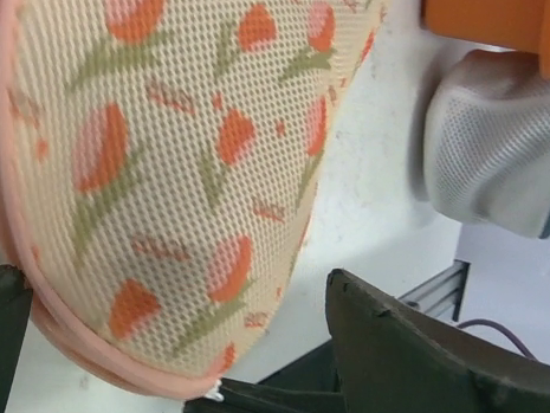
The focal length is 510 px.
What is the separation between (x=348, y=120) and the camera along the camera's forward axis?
1.289 feet

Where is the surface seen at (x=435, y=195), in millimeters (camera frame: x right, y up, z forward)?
(151, 10, 521)

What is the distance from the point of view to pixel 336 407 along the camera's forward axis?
21.6 cm

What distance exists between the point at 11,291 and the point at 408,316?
3.77 inches

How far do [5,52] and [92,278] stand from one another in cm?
7.0

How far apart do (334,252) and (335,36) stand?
211 mm

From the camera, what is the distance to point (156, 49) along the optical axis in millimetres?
166

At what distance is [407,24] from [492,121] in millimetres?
109

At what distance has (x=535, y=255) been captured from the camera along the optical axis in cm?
76.0

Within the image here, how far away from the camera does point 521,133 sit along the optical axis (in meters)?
0.45

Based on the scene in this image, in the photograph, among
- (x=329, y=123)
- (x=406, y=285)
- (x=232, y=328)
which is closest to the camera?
(x=232, y=328)

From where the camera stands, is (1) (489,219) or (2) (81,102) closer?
(2) (81,102)

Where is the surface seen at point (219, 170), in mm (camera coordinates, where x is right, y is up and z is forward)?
(-21, 13, 191)

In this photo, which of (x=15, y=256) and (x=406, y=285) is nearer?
(x=15, y=256)

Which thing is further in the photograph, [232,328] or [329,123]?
[329,123]

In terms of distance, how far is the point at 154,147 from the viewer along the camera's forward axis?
0.550 ft

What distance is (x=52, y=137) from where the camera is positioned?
0.14 m

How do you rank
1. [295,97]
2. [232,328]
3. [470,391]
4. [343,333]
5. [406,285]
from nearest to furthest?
[470,391] → [343,333] → [232,328] → [295,97] → [406,285]

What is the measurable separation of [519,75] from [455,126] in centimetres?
6.6

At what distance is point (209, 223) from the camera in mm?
187

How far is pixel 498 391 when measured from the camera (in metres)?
0.07

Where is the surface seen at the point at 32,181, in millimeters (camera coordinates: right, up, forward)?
(-67, 7, 134)

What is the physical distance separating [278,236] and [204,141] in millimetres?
59
